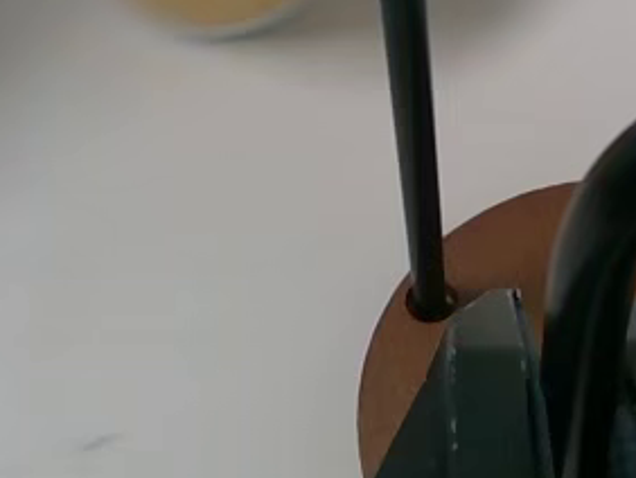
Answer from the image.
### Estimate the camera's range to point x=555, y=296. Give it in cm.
Its depth is about 6.5 cm.

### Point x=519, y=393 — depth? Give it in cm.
The camera is 7.0 cm from point x=519, y=393.

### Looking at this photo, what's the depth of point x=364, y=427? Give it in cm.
16.0 cm from the camera.

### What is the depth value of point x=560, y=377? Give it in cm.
Approximately 6.8 cm.

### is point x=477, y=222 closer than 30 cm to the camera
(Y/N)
Y

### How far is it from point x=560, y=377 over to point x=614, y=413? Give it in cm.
About 0.6 cm apart.

